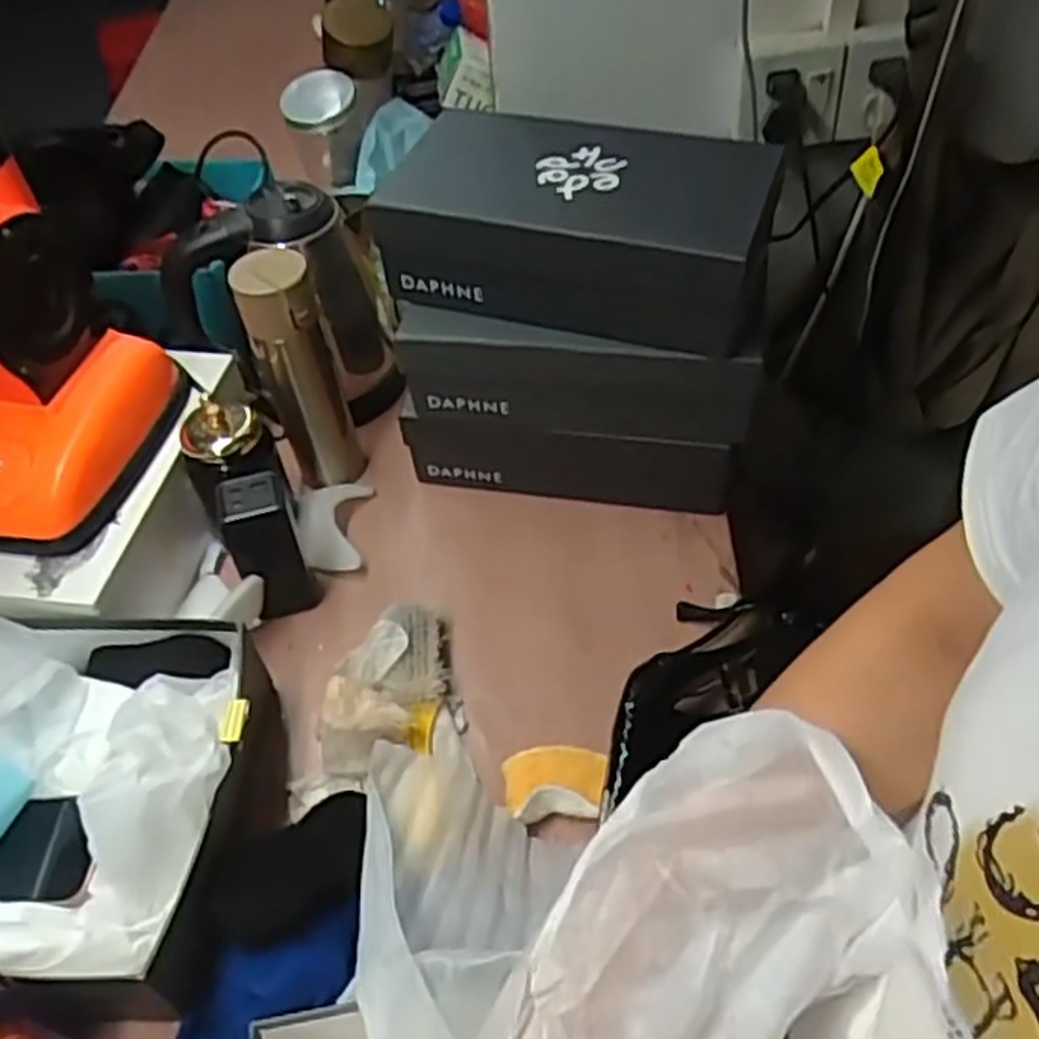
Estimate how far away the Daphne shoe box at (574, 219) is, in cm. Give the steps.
Edge pixels: (366, 205), (765, 269)
Physical span ≈ 33.3 cm
Span in pixels = √((765 − 366)² + (269 − 205)²) = 404 px
Focal length ≈ 930 px
Depth = focal length × physical span / span in pixels = 930 × 33.3 / 404 = 76.7 cm
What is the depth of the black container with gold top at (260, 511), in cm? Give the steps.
Edge pixels: (201, 402), (270, 619)
Physical span ≈ 19.5 cm
Span in pixels = √((270 − 201)² + (619 − 402)²) = 228 px
Depth = focal length × physical span / span in pixels = 930 × 19.5 / 228 = 79.5 cm
